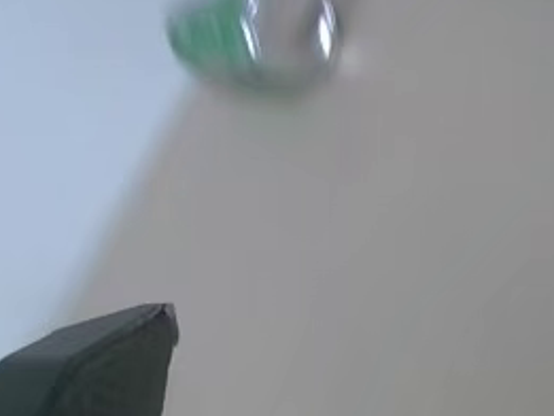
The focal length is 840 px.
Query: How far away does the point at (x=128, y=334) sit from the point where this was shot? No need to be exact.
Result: 9 cm
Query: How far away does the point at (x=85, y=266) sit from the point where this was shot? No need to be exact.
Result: 65 cm
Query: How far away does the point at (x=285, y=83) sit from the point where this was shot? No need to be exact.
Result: 46 cm
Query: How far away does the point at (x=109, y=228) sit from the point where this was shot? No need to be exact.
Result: 65 cm
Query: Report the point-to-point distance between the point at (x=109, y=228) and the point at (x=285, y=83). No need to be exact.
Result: 24 cm
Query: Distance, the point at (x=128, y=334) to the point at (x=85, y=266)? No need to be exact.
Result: 58 cm
